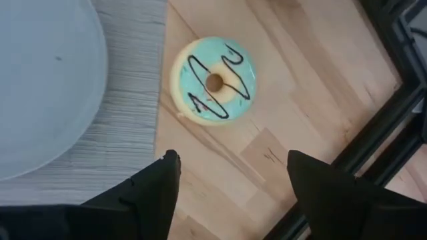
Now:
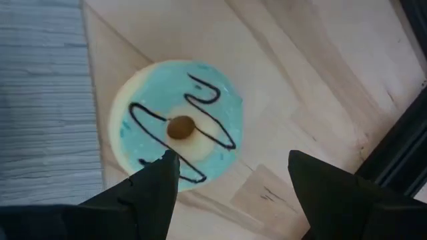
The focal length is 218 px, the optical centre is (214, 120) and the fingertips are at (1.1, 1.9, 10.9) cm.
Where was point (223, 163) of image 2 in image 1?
[241, 108]
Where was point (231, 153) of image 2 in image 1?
[247, 102]
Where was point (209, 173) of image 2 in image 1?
[231, 113]
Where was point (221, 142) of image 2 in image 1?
[241, 92]
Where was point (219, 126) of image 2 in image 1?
[241, 81]
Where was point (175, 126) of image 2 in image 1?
[209, 83]
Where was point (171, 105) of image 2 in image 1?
[212, 61]
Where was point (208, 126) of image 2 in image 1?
[233, 81]
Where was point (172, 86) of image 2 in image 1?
[215, 49]
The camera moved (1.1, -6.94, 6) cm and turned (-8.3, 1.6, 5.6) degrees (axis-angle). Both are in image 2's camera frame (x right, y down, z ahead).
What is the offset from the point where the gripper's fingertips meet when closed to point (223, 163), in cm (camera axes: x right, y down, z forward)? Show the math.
Same point in image 1: (241, 108)
Lens distortion: small
With the camera's turn undone = (241, 108) rotated by (8.3, -1.6, -5.6) degrees = (232, 74)
Disparity in y = 74 - 163 = -89 px
Pixels from centre = 74 - 120 = -46 px
Depth = (focal length * move down - pixels from centre * move ahead) / disparity = (218 * (-6.94) - (-46) * 6) / (-89) = (-1512.92 - (-276)) / (-89) = -1236.92 / (-89) = 13.9 cm
Right of the camera = (x - centre x) * depth / focal length = (223 - 214) * 13.9 / 218 = 0.6 cm
Down from the camera = (y - centre y) * depth / focal length = (163 - 120) * 13.9 / 218 = 2.7 cm
Offset = (right, down, depth) - fingertips = (0.6, 2.7, 13.9) - (1.1, 1.9, 10.9) = (-0.5, 0.8, 3.0) cm
Would closing now pinch that exact spot? no
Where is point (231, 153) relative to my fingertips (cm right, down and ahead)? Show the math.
Same point in image 1: (247, 102)
Lens distortion: small
With the camera's turn undone = (247, 102) rotated by (8.3, -1.6, -5.6) degrees = (238, 67)
Disparity in y = 67 - 153 = -86 px
Pixels from centre = 67 - 120 = -53 px
Depth = (focal length * move down - pixels from centre * move ahead) / disparity = (218 * (-6.94) - (-53) * 6) / (-86) = (-1512.92 - (-318)) / (-86) = -1194.92 / (-86) = 13.9 cm
Right of the camera = (x - centre x) * depth / focal length = (231 - 214) * 13.9 / 218 = 1.1 cm
Down from the camera = (y - centre y) * depth / focal length = (153 - 120) * 13.9 / 218 = 2.1 cm
Offset = (right, down, depth) - fingertips = (1.1, 2.1, 13.9) - (1.1, 1.9, 10.9) = (0.0, 0.2, 3.0) cm
Would closing now pinch that exact spot? no
